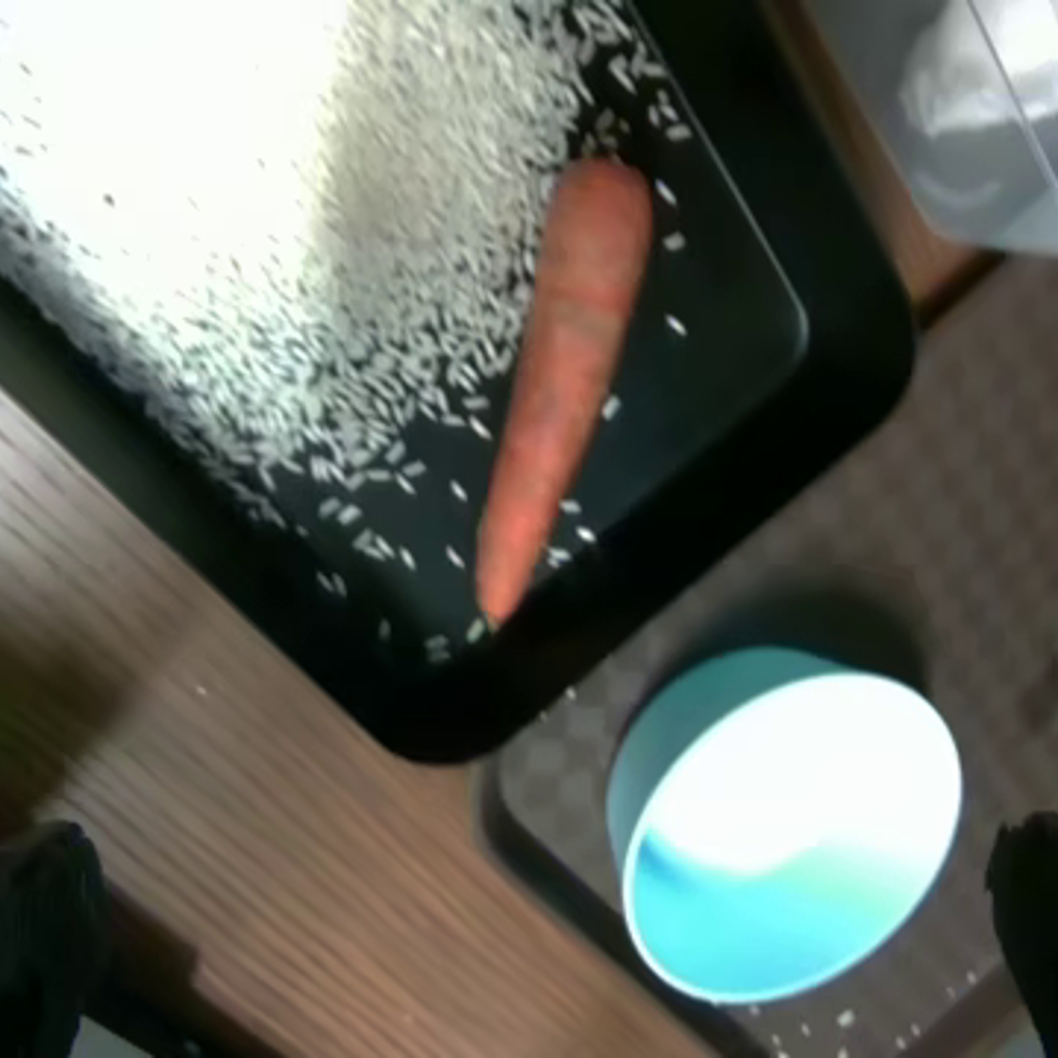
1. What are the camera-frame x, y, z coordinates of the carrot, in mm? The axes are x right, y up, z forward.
(14, 73, 239)
